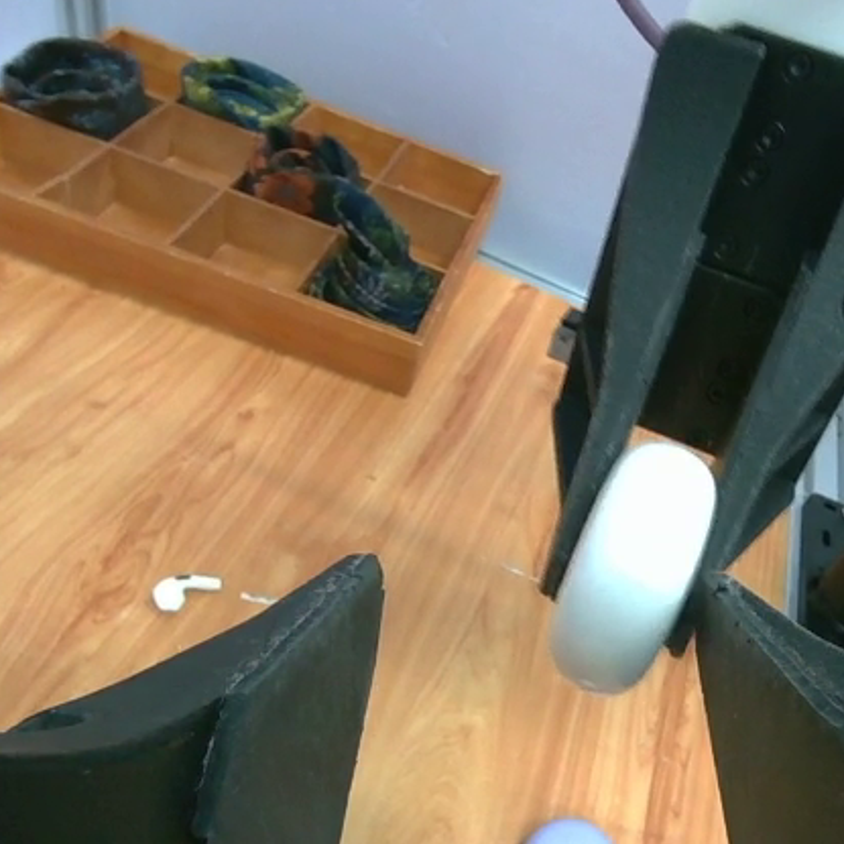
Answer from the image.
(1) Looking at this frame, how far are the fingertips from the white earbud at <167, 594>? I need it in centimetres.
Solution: 30.7 cm.
